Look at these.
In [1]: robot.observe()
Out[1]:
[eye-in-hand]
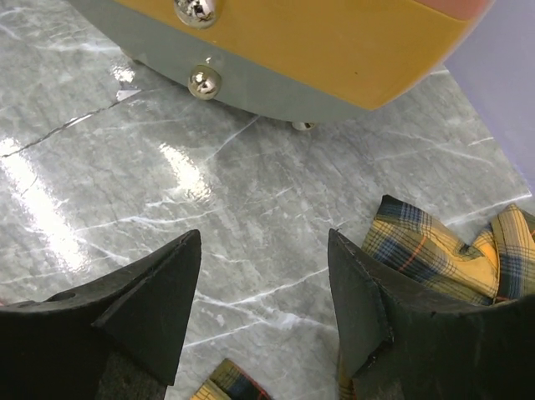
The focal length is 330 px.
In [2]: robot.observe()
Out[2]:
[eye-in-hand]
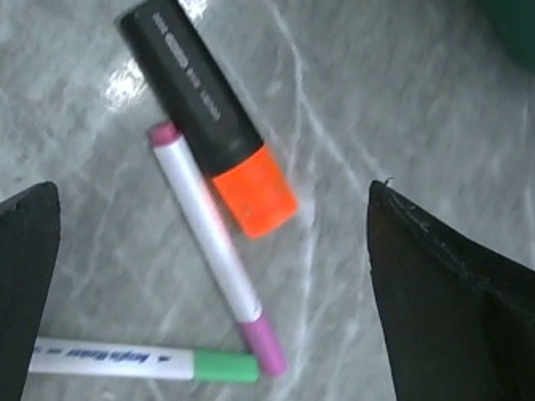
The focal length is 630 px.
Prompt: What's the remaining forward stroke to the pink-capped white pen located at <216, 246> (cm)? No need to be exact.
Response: 5 cm.

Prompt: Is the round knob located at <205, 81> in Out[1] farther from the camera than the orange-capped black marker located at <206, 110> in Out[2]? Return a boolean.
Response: False

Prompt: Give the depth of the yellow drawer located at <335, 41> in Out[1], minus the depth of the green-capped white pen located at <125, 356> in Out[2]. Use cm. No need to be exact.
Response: -10 cm.

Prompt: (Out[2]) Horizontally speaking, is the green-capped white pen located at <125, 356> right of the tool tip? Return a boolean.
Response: False

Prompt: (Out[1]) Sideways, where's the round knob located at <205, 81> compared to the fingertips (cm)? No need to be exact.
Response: 4 cm left.

